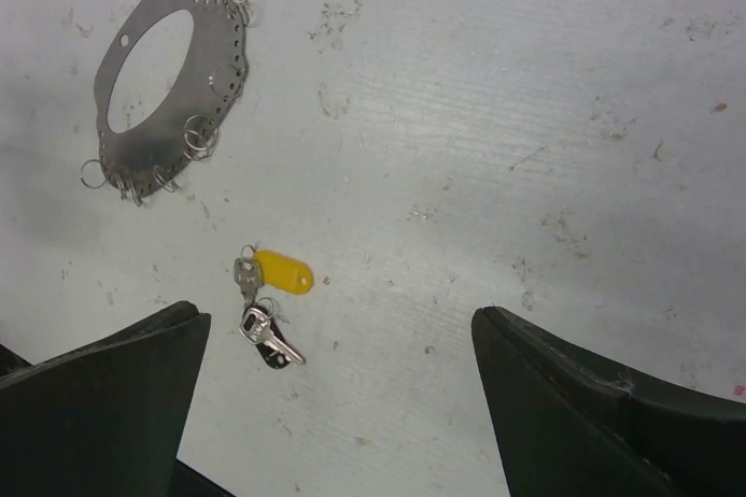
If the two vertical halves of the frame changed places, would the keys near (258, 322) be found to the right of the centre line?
Yes
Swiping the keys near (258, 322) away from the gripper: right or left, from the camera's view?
Left
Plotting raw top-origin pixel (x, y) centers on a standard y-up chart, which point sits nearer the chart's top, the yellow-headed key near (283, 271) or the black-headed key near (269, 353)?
The black-headed key
